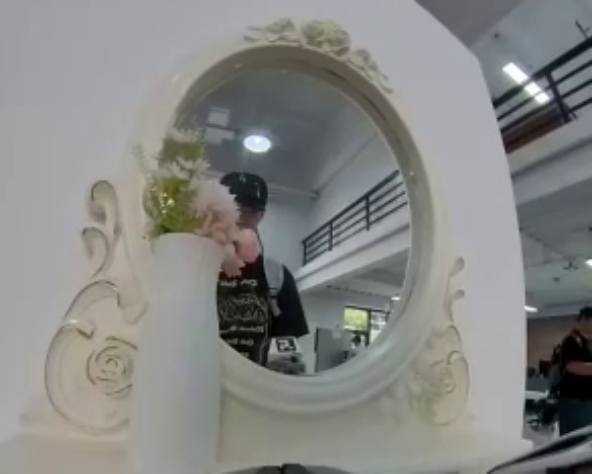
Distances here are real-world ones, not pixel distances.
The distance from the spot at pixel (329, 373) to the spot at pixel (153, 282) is 27.4 centimeters.
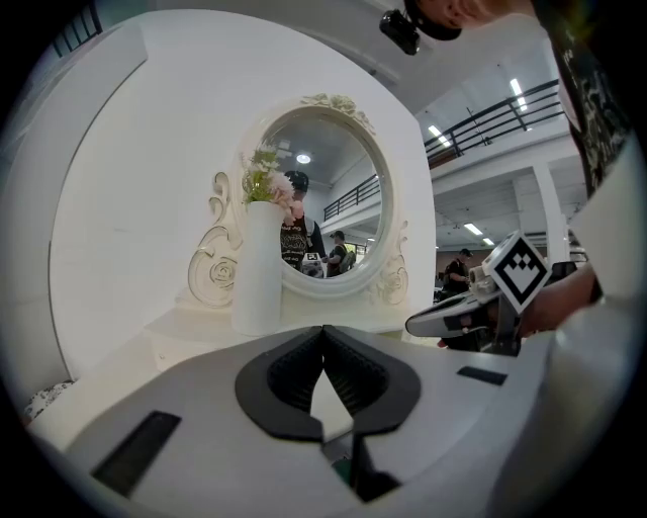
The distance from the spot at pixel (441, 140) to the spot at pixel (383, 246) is 385.1 centimeters.
